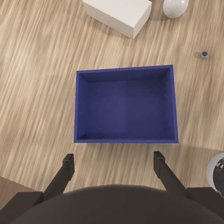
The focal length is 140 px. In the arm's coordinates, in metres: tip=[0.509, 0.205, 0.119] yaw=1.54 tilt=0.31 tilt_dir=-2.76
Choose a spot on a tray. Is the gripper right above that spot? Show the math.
Tray: at (126, 105)
Where the gripper would land: (120, 151)
Gap right in the picture ≈ 0.012 m
Gap up in the picture ≈ 0.065 m
Picture right, in the arm's axes = (cos(yaw), sin(yaw)) = (cos(1.54), sin(1.54)) = (0.031, 1.000)
Picture up, in the arm's axes = (-sin(yaw), cos(yaw)) = (-1.000, 0.031)
Move = gap right · picture right + gap up · picture up = 0.012 · (0.031, 1.000) + 0.065 · (-1.000, 0.031) = (-0.065, 0.014) m
New position = tip + move = (0.509, 0.205) + (-0.065, 0.014) = (0.444, 0.219) m
Distance to move = √((-0.065)² + 0.014²) = 0.066 m
Lined up (within 0.02 m)? 0.066 ≥ 0.02, so no
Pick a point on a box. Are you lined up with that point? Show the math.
Box: at (120, 14)
Where the gripper would land: (120, 151)
Gap right in the picture ≈ 0.011 m
Gap up in the picture ≈ 0.195 m
Picture right, in the arm's axes = (cos(yaw), sin(yaw)) = (cos(1.54), sin(1.54)) = (0.031, 1.000)
Picture up, in the arm's axes = (-sin(yaw), cos(yaw)) = (-1.000, 0.031)
Move = gap right · picture right + gap up · picture up = 0.011 · (0.031, 1.000) + 0.195 · (-1.000, 0.031) = (-0.195, 0.017) m
New position = tip + move = (0.509, 0.205) + (-0.195, 0.017) = (0.314, 0.222) m
Distance to move = √((-0.195)² + 0.017²) = 0.196 m
Lined up (within 0.02 m)? 0.196 ≥ 0.02, so no
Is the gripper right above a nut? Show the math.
Nut: at (204, 52)
Where the gripper would land: (120, 151)
Gap right in the picture ≈ 0.128 m
Gap up in the picture ≈ 0.136 m
Picture right, in the arm's axes = (cos(yaw), sin(yaw)) = (cos(1.54), sin(1.54)) = (0.031, 1.000)
Picture up, in the arm's axes = (-sin(yaw), cos(yaw)) = (-1.000, 0.031)
Move = gap right · picture right + gap up · picture up = 0.128 · (0.031, 1.000) + 0.136 · (-1.000, 0.031) = (-0.132, 0.132) m
New position = tip + move = (0.509, 0.205) + (-0.132, 0.132) = (0.377, 0.337) m
Distance to move = √((-0.132)² + 0.132²) = 0.187 m
Lined up (within 0.02 m)? 0.187 ≥ 0.02, so no
